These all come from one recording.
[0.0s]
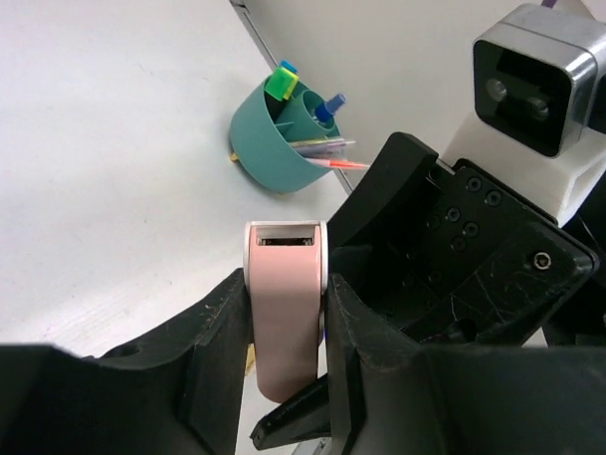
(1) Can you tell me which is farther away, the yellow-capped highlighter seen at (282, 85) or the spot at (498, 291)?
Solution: the yellow-capped highlighter seen at (282, 85)
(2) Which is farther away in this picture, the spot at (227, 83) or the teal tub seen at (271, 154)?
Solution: the spot at (227, 83)
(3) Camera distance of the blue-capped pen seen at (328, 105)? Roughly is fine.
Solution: 49 centimetres
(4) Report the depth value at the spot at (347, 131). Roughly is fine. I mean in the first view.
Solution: 79 centimetres
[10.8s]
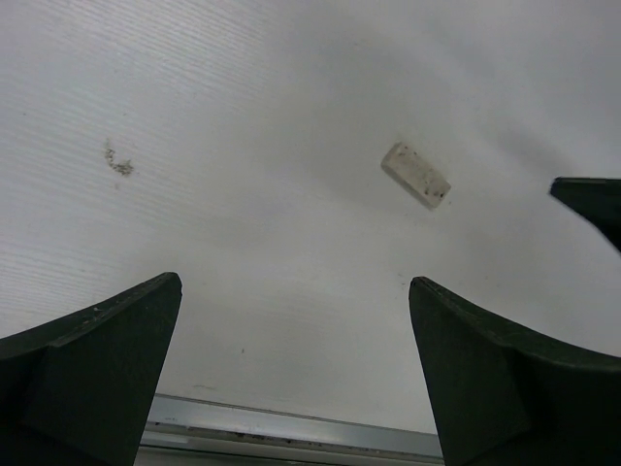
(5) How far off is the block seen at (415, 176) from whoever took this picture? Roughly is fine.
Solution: 27 centimetres
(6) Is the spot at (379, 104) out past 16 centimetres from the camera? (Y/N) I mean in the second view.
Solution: Y
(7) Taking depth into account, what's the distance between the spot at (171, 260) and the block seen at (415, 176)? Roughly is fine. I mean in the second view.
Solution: 18 centimetres
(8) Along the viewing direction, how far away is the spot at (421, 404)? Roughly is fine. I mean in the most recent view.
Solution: 32 centimetres
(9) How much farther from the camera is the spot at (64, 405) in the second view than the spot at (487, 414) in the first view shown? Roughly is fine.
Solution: 5 centimetres
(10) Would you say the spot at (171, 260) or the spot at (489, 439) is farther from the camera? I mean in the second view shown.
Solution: the spot at (171, 260)
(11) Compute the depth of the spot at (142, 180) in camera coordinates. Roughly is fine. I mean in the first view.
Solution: 42 centimetres
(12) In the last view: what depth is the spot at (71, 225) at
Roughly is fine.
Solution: 22 centimetres
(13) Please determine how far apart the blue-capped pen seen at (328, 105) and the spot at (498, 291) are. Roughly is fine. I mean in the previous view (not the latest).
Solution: 40 centimetres
